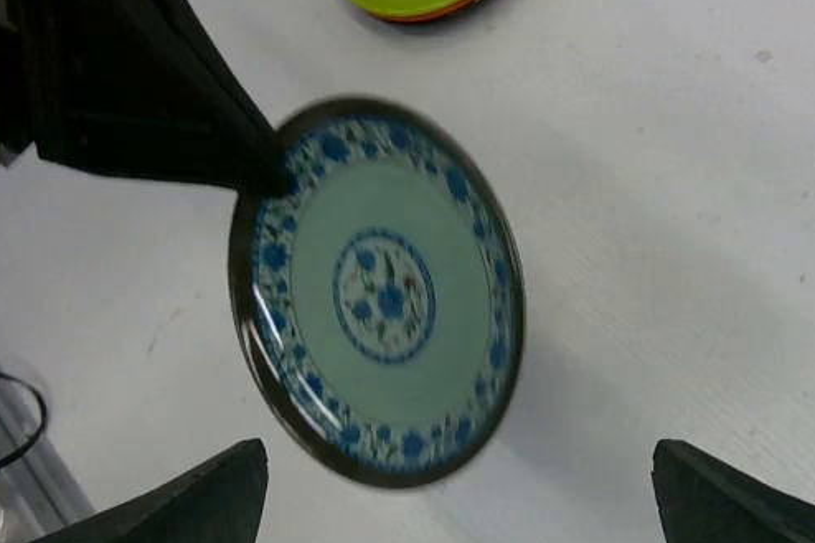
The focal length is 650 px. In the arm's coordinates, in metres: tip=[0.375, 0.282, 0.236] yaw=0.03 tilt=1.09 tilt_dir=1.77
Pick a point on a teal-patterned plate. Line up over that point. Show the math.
Teal-patterned plate: at (378, 281)
Where the gripper would land: (588, 482)
Offset right in the picture ~ -0.063 m
Offset up in the picture ~ 0.079 m
Picture right, in the arm's axes = (cos(yaw), sin(yaw)) = (cos(0.03), sin(0.03)) = (1.000, 0.030)
Picture up, in the arm's axes = (-sin(yaw), cos(yaw)) = (-0.030, 1.000)
Move = offset right * picture right + offset up * picture up = -0.063 * (1.000, 0.030) + 0.079 * (-0.030, 1.000) = (-0.065, 0.077) m
Goal = tip + move = (0.375, 0.282) + (-0.065, 0.077) = (0.310, 0.359) m
Length of the move = sqrt((-0.065)**2 + 0.077**2) = 0.101 m
Lined up to begin with (within 0.02 m)? 0.101 >= 0.02, so no
